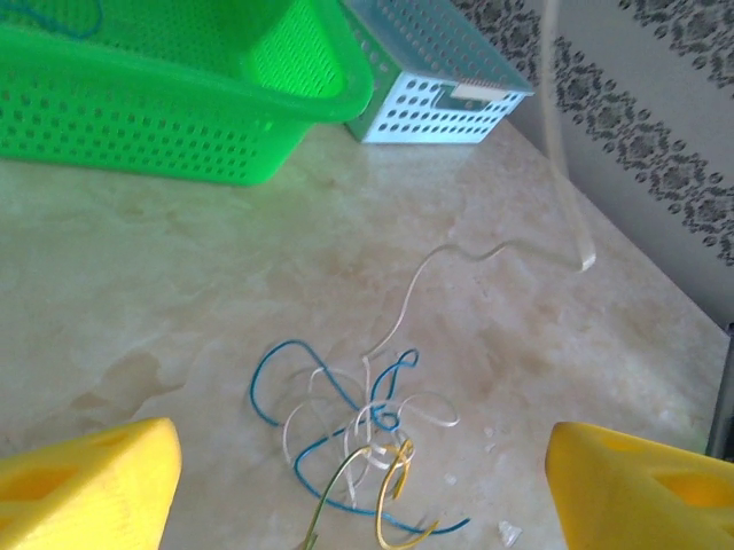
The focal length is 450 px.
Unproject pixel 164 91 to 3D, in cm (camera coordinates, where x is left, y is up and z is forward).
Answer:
(8.7, 8.4, 20.0)

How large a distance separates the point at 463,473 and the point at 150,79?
25.7 centimetres

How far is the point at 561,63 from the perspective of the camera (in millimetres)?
635

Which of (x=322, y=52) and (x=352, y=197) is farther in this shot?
(x=352, y=197)

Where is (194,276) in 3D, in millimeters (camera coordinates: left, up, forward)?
(93, 1, 255)

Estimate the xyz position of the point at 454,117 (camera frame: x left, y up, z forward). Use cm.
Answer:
(-9.5, 16.0, 44.7)

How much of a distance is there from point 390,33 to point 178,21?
0.30 metres

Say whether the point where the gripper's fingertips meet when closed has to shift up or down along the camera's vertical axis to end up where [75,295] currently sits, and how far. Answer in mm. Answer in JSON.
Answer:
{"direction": "up", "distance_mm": 26}

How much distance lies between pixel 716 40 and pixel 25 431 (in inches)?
28.80

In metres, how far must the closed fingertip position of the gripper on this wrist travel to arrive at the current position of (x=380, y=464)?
0.16

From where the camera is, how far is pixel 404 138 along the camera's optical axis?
1.436ft

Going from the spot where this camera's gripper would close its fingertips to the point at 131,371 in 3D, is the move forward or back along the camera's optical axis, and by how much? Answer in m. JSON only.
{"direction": "forward", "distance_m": 0.116}

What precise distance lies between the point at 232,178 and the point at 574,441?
0.26 m

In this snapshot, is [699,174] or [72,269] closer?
[72,269]

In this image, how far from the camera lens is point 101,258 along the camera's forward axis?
23.6cm

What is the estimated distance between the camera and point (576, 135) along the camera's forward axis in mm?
650

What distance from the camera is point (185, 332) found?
0.23m

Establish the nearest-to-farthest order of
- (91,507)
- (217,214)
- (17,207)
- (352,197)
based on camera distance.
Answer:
1. (91,507)
2. (17,207)
3. (217,214)
4. (352,197)

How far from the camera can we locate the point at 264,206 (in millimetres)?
313

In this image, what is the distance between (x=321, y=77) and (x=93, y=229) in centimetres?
17.2

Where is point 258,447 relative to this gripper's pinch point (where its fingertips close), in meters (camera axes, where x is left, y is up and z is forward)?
(0.049, -0.047, 0.122)

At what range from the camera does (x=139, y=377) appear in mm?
210

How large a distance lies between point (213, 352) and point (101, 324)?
54 mm

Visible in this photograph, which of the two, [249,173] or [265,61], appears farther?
[265,61]

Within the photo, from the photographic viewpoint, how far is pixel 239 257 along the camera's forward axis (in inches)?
10.91

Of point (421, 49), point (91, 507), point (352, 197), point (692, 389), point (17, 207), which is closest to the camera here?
point (91, 507)

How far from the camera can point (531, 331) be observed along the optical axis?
0.37m
